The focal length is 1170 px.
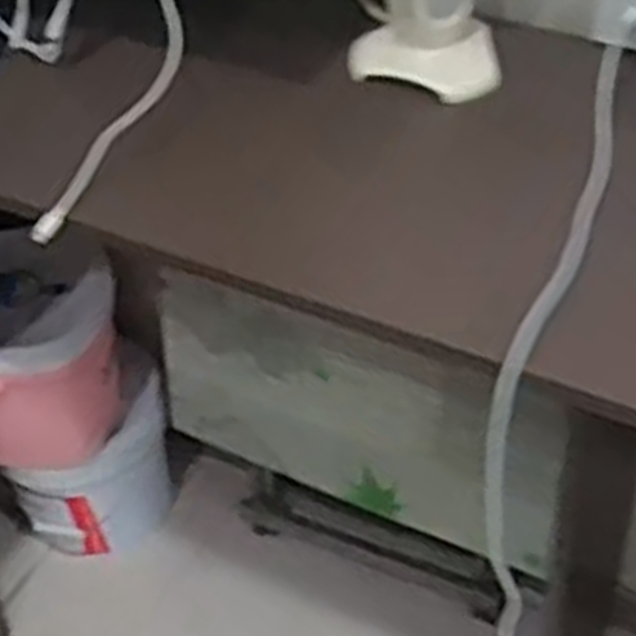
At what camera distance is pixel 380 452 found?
1435 mm

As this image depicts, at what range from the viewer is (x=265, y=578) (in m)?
1.585

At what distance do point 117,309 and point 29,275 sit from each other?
0.157 m

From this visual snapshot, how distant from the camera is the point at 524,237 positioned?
935 mm

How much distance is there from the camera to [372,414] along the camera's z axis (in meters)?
1.397

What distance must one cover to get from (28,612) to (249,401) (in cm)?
44.1

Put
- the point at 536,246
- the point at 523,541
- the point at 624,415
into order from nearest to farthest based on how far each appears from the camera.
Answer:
the point at 624,415, the point at 536,246, the point at 523,541

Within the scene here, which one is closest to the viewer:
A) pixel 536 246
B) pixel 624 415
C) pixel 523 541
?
pixel 624 415

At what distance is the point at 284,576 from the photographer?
5.197 feet

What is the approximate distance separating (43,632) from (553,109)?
1.017 metres

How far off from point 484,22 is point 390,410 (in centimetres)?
53.5

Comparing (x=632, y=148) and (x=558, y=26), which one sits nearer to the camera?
(x=632, y=148)

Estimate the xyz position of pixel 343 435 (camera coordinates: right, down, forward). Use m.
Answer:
(0.031, 0.145, 1.445)

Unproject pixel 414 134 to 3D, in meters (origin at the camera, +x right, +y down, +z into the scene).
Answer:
(0.080, -0.154, 0.978)

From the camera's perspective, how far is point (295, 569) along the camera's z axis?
5.202 ft

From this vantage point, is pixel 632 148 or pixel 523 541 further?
pixel 523 541

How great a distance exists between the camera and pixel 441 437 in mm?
1375

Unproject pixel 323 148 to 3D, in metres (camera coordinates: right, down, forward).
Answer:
(0.004, -0.143, 0.985)

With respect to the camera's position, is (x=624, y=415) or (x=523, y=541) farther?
(x=523, y=541)

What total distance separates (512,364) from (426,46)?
1.125ft

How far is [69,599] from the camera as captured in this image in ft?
5.207

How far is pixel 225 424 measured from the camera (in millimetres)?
1521

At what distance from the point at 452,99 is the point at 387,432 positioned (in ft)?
1.774
